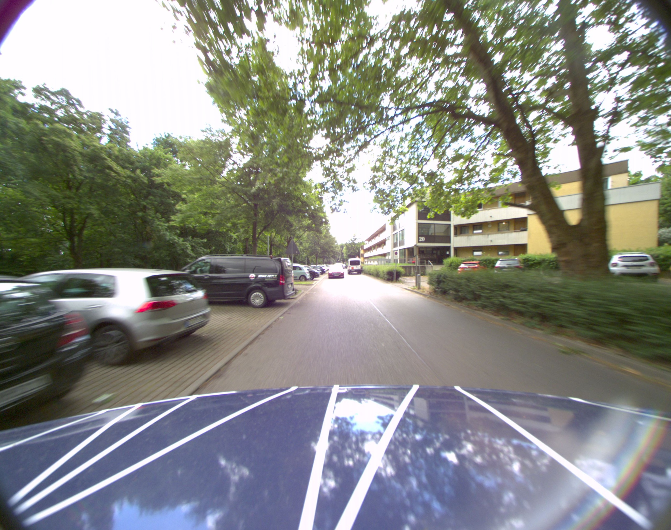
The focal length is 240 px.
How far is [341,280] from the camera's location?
77.8 feet

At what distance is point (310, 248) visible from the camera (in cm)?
4394

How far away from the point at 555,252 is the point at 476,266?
1456 cm

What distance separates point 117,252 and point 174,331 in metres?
16.2

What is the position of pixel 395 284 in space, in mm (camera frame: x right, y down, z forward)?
(4377, 1265, 17677)

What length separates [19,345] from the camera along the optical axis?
6.87 ft

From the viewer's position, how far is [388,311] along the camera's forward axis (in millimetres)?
8047

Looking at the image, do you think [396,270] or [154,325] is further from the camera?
[396,270]

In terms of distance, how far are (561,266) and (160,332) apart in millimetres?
8854

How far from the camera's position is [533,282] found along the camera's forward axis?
4.73 metres

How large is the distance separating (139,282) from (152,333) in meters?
0.94

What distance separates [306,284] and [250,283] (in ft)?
34.8

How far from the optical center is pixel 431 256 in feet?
101

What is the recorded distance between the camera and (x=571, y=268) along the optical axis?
5843mm

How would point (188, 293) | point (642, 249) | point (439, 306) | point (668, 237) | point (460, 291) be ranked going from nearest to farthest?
point (188, 293) < point (460, 291) < point (439, 306) < point (642, 249) < point (668, 237)

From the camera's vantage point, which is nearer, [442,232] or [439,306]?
[439,306]

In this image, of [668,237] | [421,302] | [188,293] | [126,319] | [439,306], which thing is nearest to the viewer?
[126,319]

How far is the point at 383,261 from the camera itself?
3286cm

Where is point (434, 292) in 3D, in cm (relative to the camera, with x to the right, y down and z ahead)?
(429, 110, 1040)

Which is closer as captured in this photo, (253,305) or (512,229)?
(253,305)

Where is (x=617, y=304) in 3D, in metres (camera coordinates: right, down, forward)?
(3.95, 0.52, 3.32)

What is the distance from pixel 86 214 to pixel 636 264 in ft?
103

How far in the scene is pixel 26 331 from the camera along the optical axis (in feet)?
7.56
